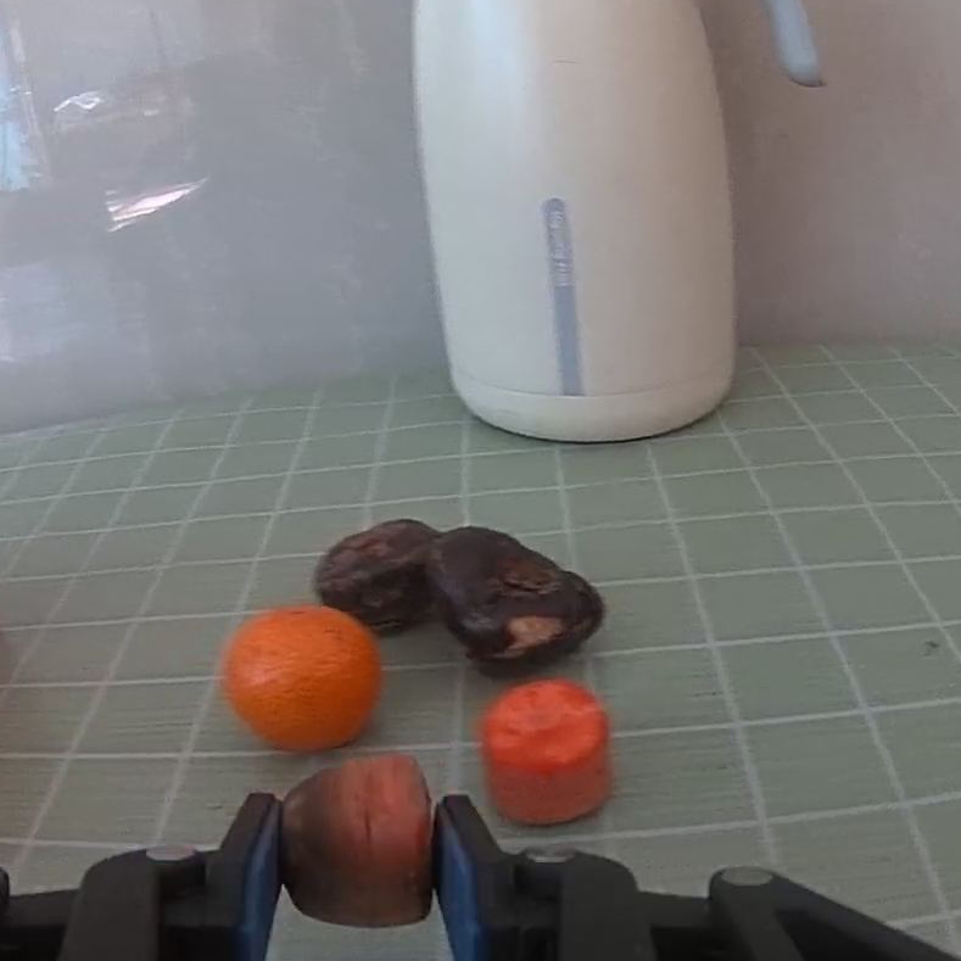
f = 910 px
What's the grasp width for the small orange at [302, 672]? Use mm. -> 40
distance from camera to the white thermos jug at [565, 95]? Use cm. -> 28.2
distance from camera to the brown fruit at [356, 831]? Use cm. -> 11.9
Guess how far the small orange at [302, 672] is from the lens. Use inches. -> 8.5
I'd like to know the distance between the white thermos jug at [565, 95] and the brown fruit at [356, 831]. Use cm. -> 27.6
